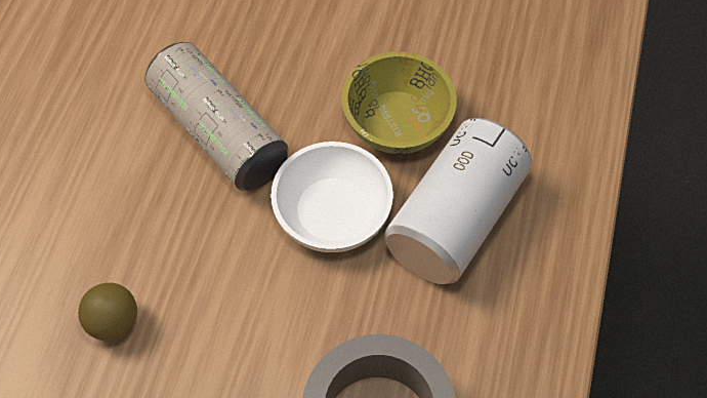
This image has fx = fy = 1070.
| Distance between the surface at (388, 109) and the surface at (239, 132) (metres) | 0.139 m |
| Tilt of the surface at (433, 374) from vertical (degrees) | 90 degrees |
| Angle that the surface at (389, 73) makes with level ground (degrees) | 66 degrees |
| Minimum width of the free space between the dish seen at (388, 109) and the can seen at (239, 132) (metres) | 0.052 m |
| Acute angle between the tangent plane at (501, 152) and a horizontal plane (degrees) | 22 degrees |
